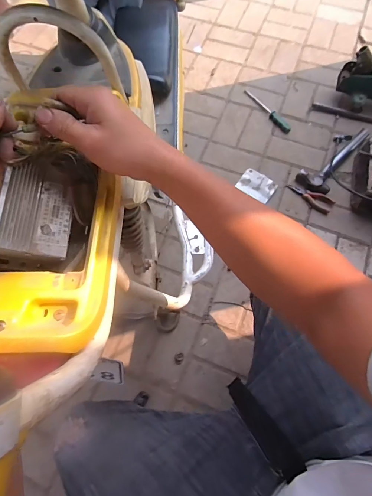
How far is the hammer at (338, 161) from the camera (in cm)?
96.0
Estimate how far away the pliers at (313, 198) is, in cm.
92.5
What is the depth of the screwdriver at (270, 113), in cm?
104.9
